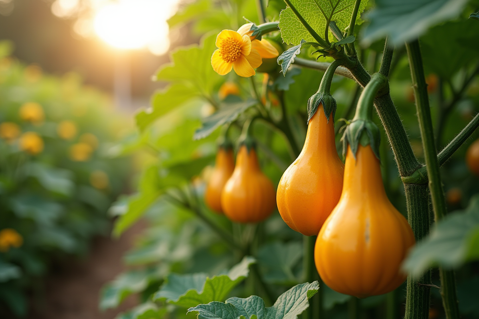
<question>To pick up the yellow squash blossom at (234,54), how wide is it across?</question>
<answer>49 mm</answer>
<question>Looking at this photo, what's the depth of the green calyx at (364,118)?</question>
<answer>415 mm</answer>
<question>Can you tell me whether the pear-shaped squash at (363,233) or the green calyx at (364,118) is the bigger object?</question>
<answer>the pear-shaped squash</answer>
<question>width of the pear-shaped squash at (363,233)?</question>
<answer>73 mm</answer>
